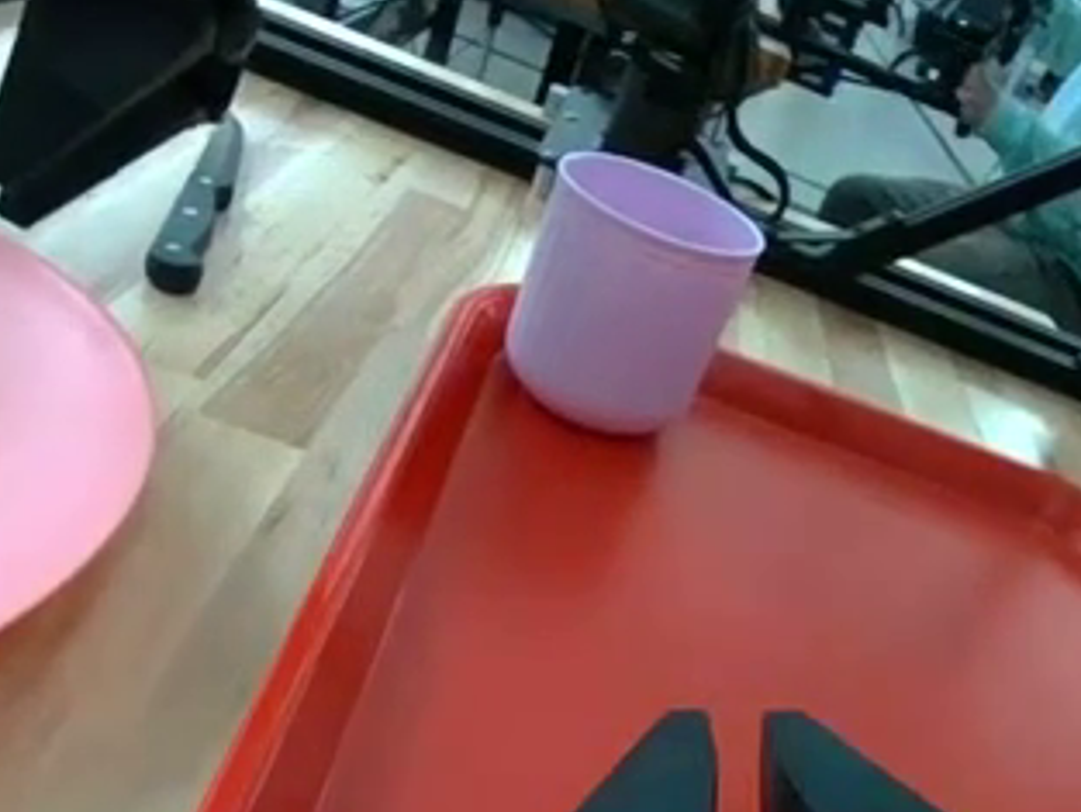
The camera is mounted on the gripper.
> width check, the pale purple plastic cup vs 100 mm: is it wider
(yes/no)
no
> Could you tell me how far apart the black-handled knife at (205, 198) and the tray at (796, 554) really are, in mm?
308 mm
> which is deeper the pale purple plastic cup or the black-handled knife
the black-handled knife
